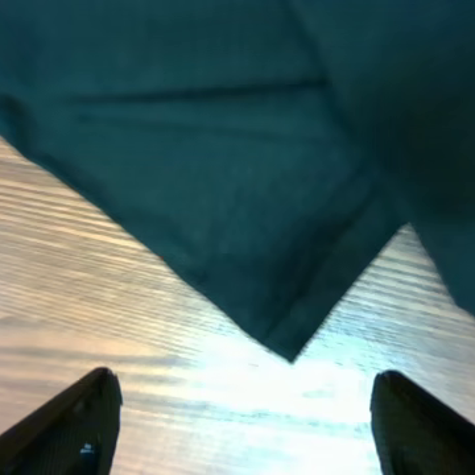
For the dark garment at (269,127), give the up-or-down offset from the gripper's boresight in the wrist image. [millimetres]
Answer: up: 38
How much further along its pointing direction must the tool tip go to reach the level of the dark garment at (269,127), in millimetres?
Answer: 112
Checking alignment with the dark garment at (269,127): does the arm go left or right?
Answer: right
